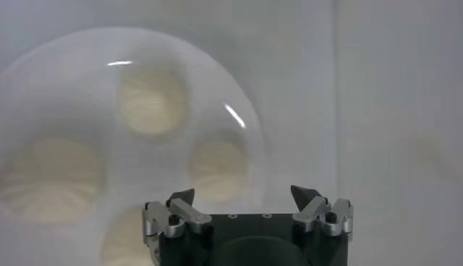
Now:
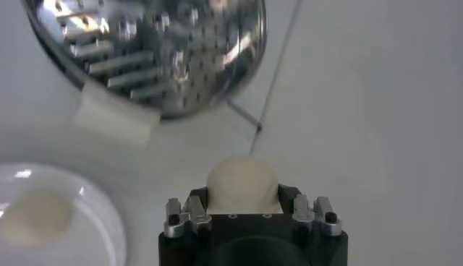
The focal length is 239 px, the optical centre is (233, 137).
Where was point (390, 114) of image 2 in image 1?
out of view
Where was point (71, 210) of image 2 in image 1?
[189, 88]
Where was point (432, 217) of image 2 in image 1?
out of view
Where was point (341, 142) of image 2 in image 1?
out of view
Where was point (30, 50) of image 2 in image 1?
out of view
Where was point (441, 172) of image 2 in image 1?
out of view
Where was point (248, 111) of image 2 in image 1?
out of view
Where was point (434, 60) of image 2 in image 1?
out of view
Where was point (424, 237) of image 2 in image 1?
out of view
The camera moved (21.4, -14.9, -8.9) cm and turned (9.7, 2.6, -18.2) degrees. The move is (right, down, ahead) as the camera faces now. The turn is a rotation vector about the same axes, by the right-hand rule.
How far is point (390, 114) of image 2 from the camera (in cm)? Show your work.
Same point in image 1: out of view, so can't triangulate
Depth ≈ 80.4 cm
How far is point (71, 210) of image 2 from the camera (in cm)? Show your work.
Same point in image 1: (189, 88)
Lens distortion: small
Corrected for the turn = (189, 88) rotated by (-9.7, -2.6, 18.2) degrees = (190, 116)
Parallax in x = 190 − 71 = 119 px
Pixels from centre = 190 − 233 = -43 px
Depth = (focal length × move right − pixels from centre × move ahead) ÷ parallax = (239 × 21.4 − (-43) × (-8.9)) ÷ 119 = (5114.6 − 382.7) ÷ 119 = 4731.9 ÷ 119 = 39.8 cm
